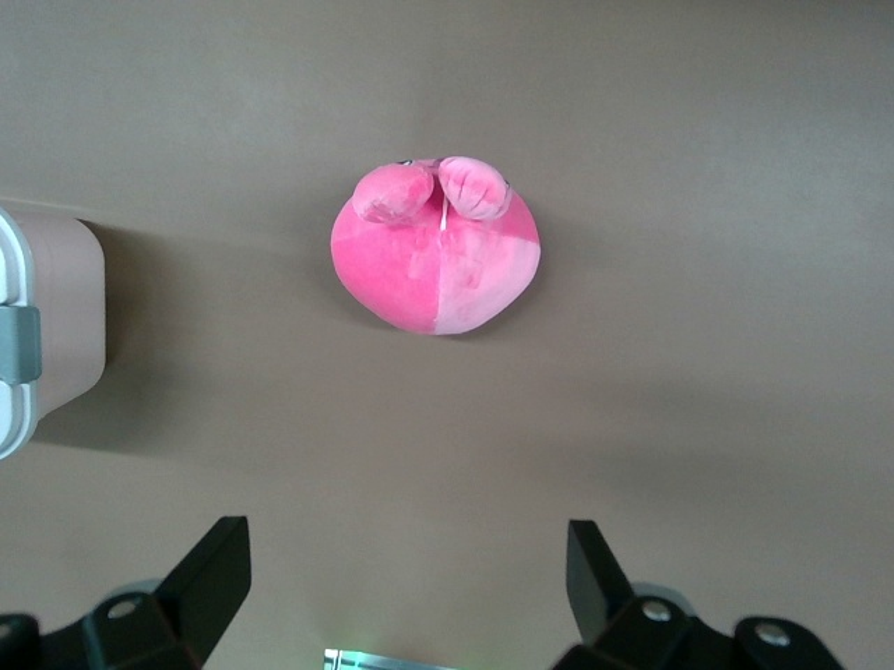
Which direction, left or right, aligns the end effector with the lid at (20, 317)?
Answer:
left
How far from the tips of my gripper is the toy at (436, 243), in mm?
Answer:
approximately 283 mm
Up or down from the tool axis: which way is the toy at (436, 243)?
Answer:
up
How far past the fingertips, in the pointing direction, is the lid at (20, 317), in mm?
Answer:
approximately 281 mm
